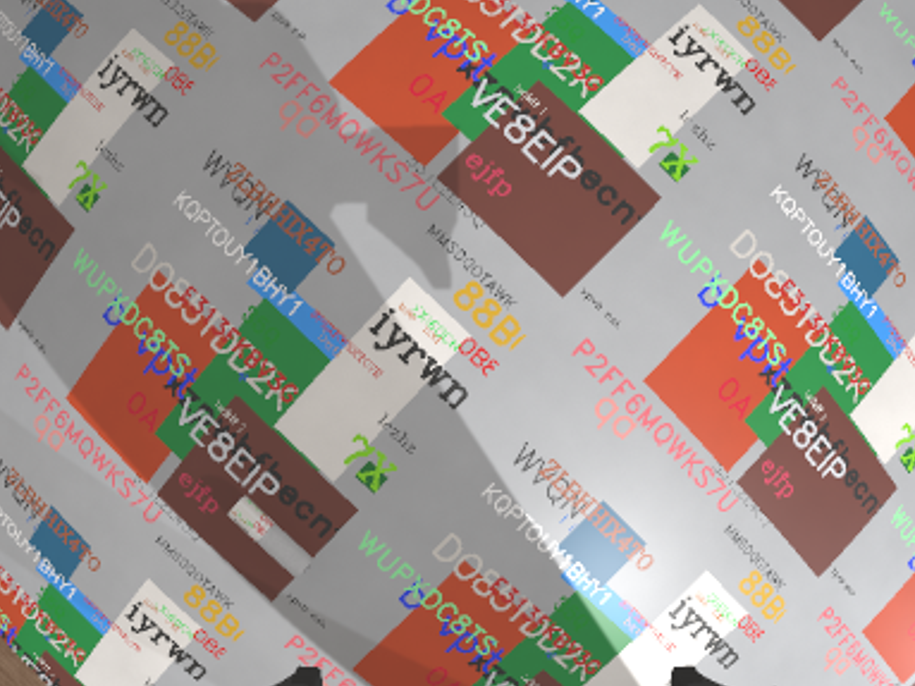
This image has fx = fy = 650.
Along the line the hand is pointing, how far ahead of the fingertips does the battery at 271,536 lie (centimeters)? 16.3 cm
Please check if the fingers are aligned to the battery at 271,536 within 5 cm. no
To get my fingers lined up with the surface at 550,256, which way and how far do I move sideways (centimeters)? right: 3.3 cm
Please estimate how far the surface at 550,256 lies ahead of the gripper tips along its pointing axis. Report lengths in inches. 7.1 in
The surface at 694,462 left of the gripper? no
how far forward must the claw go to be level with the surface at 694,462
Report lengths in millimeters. 180 mm
